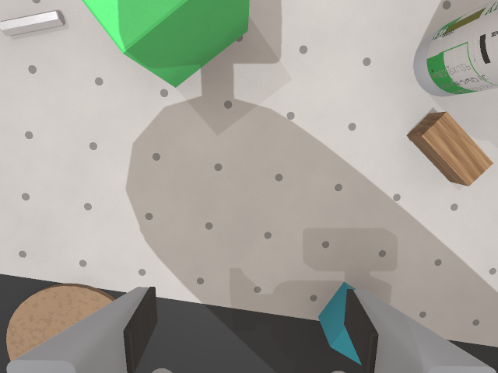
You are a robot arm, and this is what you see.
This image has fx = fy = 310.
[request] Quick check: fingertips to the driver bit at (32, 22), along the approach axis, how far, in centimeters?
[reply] Approx. 9.7 cm.
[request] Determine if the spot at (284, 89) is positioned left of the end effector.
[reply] Nope
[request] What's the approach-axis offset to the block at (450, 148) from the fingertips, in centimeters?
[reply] 9.0 cm more.
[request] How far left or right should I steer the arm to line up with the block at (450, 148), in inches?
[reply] 4.8 in right to line up with the block at (450, 148).
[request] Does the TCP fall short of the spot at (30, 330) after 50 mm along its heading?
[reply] Yep
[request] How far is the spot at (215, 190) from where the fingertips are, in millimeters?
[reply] Around 107 mm to the spot at (215, 190).
